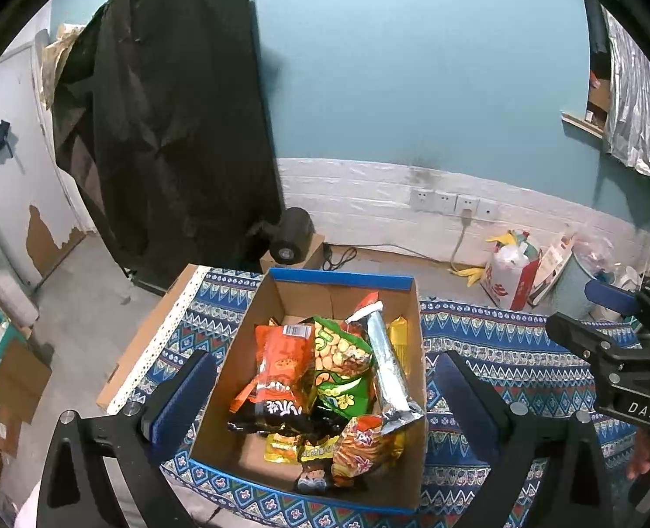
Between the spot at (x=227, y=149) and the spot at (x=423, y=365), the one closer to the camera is the spot at (x=423, y=365).
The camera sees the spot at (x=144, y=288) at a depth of 42 in.
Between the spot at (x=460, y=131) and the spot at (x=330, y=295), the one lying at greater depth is the spot at (x=460, y=131).
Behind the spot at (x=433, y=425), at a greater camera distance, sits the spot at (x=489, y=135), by 15 in.
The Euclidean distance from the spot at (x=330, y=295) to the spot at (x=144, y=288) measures 43 in.
